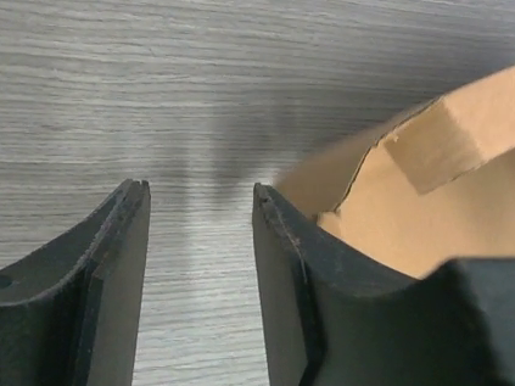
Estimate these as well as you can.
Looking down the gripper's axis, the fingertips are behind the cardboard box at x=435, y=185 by 7 millimetres.
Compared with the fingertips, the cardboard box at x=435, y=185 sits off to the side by 79 millimetres right.
